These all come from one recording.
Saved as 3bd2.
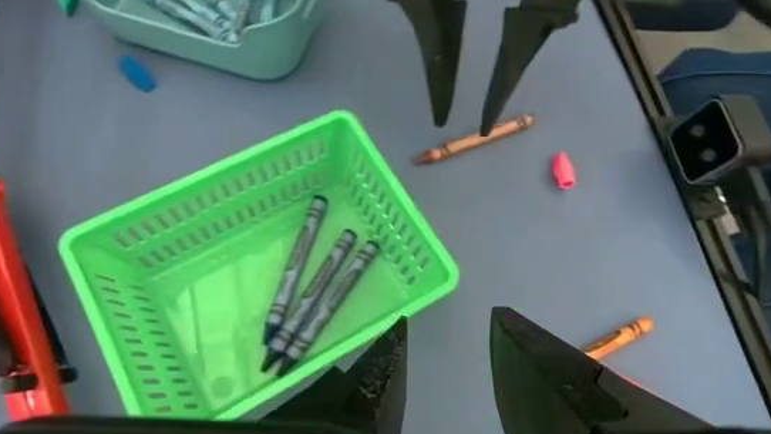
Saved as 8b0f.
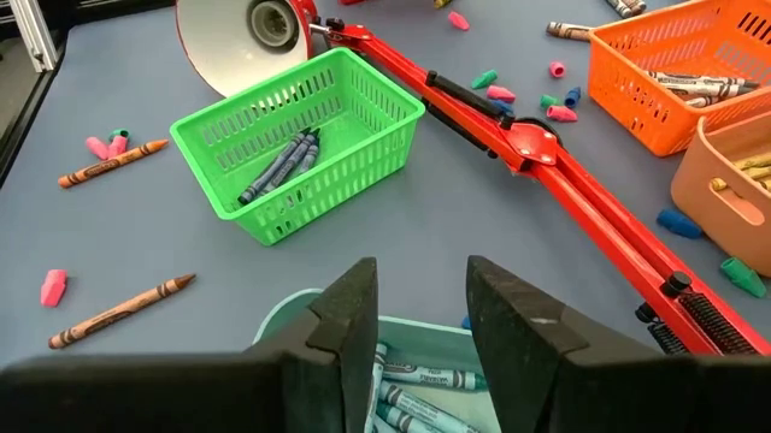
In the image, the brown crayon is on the left.
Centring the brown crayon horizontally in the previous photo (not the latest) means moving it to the left.
